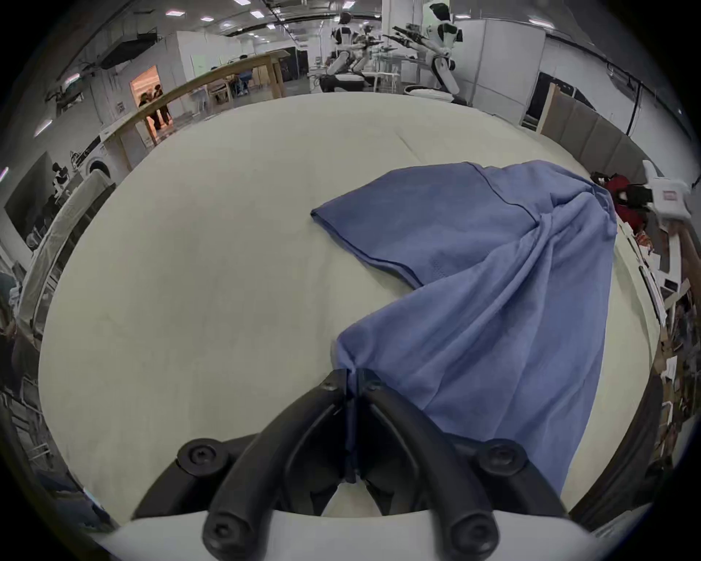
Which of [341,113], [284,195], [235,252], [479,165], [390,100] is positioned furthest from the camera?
[390,100]

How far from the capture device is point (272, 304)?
0.14 metres

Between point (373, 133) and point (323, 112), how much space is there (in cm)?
21.7

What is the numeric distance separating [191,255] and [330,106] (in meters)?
0.54

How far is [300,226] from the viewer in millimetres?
172

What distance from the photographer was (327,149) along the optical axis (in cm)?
25.7

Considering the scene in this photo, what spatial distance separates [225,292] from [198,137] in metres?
0.63

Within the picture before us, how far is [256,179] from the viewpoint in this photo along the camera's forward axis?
0.22 meters

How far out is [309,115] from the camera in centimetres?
37.9

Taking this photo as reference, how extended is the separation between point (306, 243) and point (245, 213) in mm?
85

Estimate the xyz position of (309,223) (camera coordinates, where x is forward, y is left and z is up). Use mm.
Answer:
(173, 36, 50)

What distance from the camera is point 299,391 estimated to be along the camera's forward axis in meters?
0.11

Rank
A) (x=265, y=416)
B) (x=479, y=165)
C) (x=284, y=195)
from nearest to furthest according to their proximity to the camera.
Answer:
(x=265, y=416) < (x=284, y=195) < (x=479, y=165)

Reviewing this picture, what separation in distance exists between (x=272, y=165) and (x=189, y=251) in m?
0.16

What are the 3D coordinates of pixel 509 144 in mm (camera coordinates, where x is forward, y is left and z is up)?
(356, -410, 353)

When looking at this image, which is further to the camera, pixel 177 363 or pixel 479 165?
pixel 479 165

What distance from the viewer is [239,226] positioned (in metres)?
0.18

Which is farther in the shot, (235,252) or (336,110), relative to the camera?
(336,110)

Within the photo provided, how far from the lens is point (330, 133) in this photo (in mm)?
298

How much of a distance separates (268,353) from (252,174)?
8.97 inches

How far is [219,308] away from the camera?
134 mm

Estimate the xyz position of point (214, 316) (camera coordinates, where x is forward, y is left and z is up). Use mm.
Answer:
(131, 101, -26)

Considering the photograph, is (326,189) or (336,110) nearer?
(326,189)
